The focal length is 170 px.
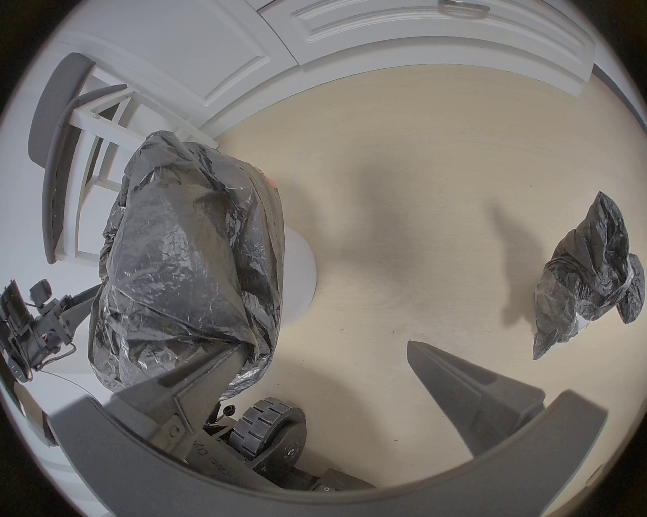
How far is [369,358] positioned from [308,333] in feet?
0.338

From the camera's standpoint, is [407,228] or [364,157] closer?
[407,228]

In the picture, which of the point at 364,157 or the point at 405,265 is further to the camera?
the point at 364,157

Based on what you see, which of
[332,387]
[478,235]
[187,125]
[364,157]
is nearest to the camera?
[478,235]

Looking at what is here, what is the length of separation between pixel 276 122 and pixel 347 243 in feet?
1.376

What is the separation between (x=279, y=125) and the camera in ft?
1.294

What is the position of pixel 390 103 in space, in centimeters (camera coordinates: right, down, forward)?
(13.5, -31.0, 26.3)

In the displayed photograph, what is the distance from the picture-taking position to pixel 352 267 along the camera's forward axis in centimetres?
25.5

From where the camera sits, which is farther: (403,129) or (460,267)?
(403,129)

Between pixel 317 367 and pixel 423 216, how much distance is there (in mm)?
277

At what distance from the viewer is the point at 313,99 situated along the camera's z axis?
0.359 meters

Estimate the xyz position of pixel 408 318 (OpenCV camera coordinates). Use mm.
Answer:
(113, 78, 209)

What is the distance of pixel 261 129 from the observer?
43.1 cm

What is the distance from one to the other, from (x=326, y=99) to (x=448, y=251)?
43.5 centimetres

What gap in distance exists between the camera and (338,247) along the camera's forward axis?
0.270 metres

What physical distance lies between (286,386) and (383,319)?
0.217 m

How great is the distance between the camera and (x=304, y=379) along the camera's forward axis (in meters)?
0.260

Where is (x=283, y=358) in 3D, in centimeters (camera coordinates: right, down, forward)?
(-7.0, 17.7, 28.2)

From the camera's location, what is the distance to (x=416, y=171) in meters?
0.229

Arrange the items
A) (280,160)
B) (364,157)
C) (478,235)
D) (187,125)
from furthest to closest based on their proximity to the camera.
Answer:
(187,125) > (280,160) > (364,157) > (478,235)

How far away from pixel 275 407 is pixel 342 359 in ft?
0.429

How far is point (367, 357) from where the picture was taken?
224mm

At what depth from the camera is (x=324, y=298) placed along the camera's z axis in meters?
0.268
